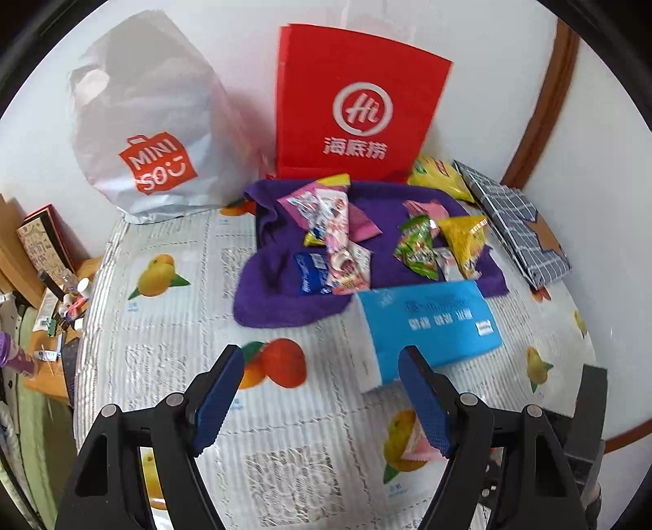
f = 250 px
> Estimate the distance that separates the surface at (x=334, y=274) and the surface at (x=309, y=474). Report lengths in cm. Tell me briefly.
Roughly 19.6 cm in a straight line.
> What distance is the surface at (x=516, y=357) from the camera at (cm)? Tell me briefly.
Looks like 26.2 cm.
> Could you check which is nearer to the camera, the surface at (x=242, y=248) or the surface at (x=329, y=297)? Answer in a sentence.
The surface at (x=329, y=297) is closer to the camera.
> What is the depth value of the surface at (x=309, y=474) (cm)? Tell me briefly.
Somewhere near 17.2 cm.
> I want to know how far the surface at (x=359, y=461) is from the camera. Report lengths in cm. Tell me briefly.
Depth: 18.4 cm.
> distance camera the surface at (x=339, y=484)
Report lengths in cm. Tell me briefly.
Somewhere near 16.7 cm.
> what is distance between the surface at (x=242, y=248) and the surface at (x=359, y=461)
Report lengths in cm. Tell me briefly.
Around 27.7 cm.
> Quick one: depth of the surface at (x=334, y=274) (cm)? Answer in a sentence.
I'd say 25.7 cm.
